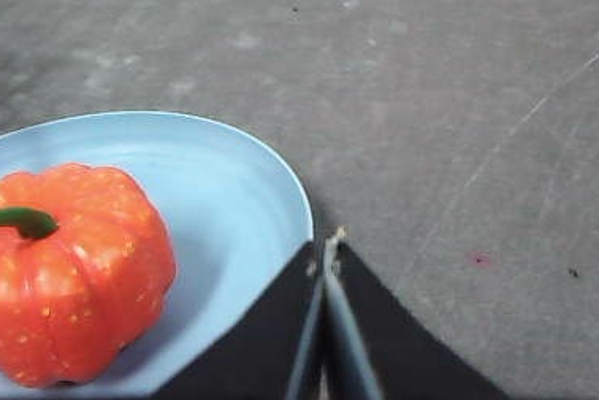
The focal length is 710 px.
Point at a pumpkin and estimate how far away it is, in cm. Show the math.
Location: (53, 259)
Endpoints: (34, 174), (80, 382)
Apparent size = sqrt((80 - 34)^2 + (382 - 174)^2) = 213 px
Physical size: about 7.7 cm
Depth = focal length * physical size / apparent size = 710 * 7.7 / 213 = 25.7 cm
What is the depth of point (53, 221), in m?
0.245
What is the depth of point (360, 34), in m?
0.473
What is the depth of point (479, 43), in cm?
45.1
